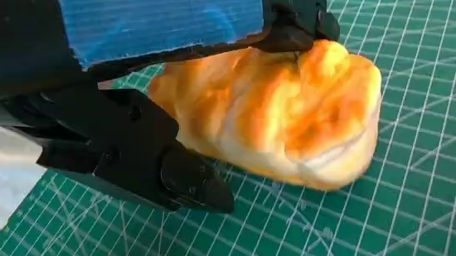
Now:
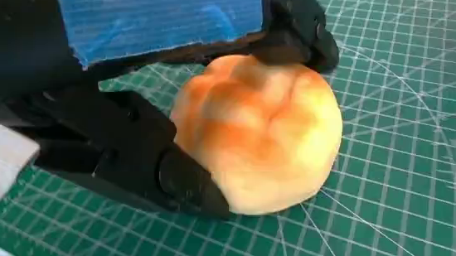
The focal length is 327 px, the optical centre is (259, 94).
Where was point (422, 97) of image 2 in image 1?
out of view
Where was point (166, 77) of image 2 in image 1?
[74, 221]
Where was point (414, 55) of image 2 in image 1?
[370, 234]
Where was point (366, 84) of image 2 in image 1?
out of view
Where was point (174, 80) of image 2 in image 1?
[80, 228]
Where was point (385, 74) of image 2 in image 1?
out of view
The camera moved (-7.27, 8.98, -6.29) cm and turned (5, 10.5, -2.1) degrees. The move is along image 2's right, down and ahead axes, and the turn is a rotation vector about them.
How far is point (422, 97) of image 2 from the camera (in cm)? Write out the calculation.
In image 1: out of view, so can't triangulate
Depth ≈ 17.1 cm
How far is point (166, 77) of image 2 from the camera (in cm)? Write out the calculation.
In image 1: (74, 221)
Lens distortion: small
With the camera's turn undone = (74, 221) rotated by (-5, -10.5, 2.1) degrees = (-32, 267)
Parallax in x = -32 − 166 = -198 px
Pixels from centre = -32 − 259 = -291 px
Depth = (focal length × move right − pixels from centre × move ahead) / parallax = (327 × (-7.27) − (-291) × (-6.29)) / (-198) = (-2377.29 − 1830.39) / (-198) = -4207.68 / (-198) = 21.3 cm
